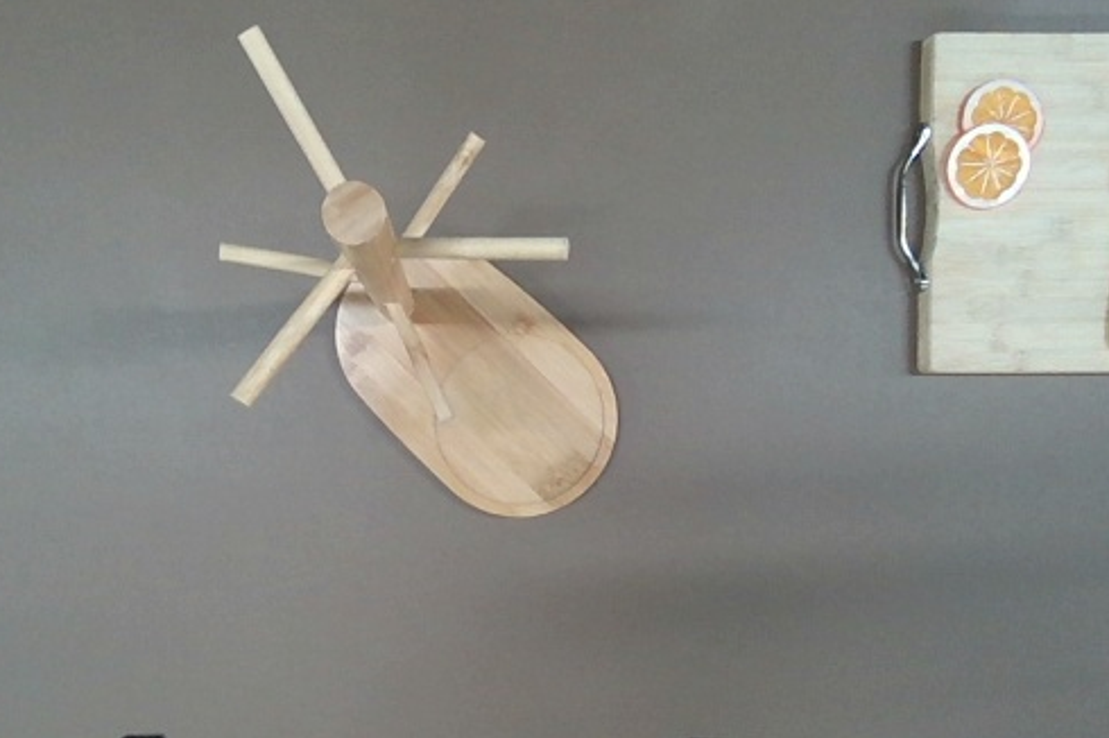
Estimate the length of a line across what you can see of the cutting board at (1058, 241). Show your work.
True span ≈ 23.6 cm
Opposite edges: (1058, 35), (1058, 372)
Apparent span = 372 - 35 = 337 px
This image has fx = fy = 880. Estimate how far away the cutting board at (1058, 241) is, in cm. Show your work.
Distance from the camera = focal length · true span / apparent span = 880 · 23.6 / 337 = 61.6 cm
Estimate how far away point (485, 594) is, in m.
0.629
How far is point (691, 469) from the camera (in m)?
0.631
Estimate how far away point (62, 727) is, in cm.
62.1
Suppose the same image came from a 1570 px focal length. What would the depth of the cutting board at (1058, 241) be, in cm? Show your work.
Distance from the camera = focal length · true span / apparent span = 1570 · 23.6 / 337 = 109.9 cm
